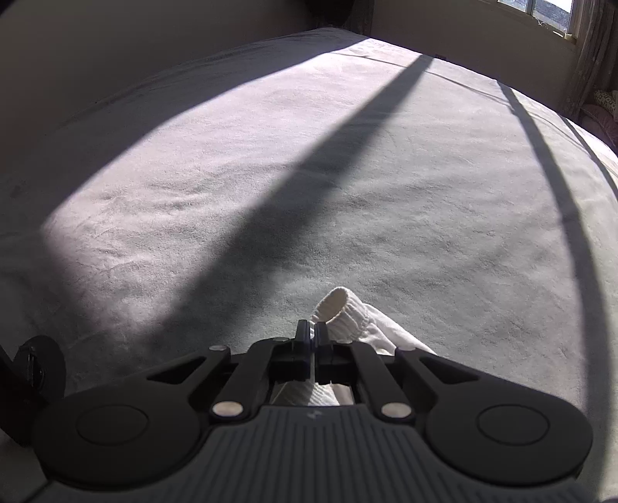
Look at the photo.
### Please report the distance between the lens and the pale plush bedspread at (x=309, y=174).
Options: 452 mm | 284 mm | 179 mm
284 mm

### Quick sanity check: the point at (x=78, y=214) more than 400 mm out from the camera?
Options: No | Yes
No

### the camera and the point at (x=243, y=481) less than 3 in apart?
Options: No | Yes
Yes

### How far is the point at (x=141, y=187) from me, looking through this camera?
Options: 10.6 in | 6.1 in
10.6 in

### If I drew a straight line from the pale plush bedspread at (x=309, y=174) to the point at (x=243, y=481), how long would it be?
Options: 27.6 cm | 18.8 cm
27.6 cm

